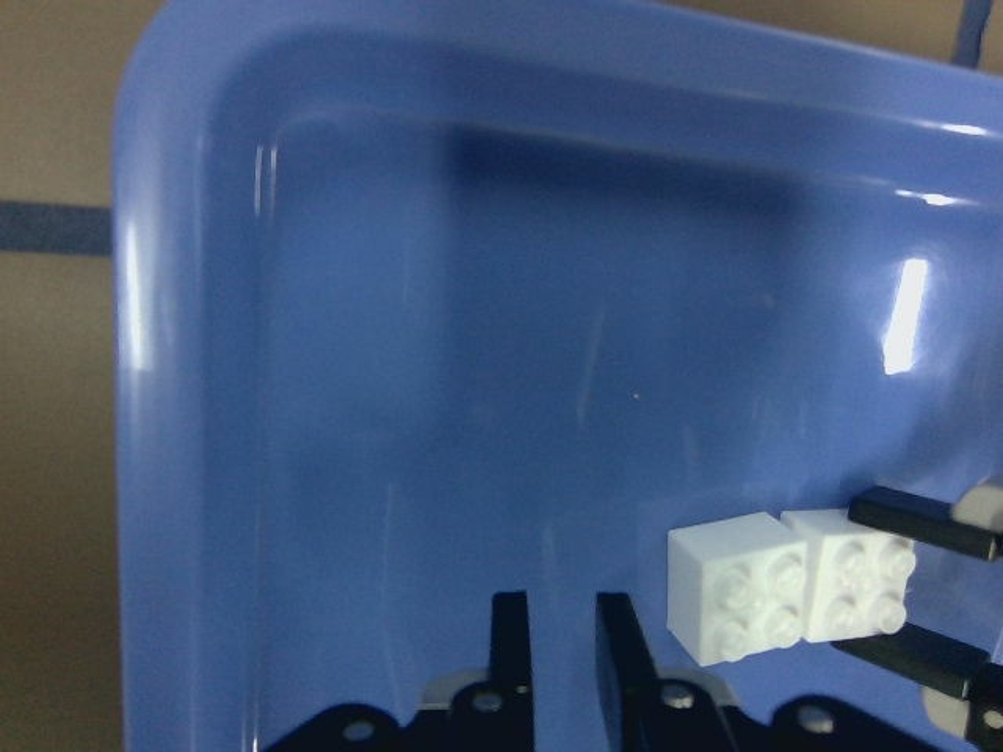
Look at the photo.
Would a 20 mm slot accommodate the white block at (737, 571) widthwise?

No.

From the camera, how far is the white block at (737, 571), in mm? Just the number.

190

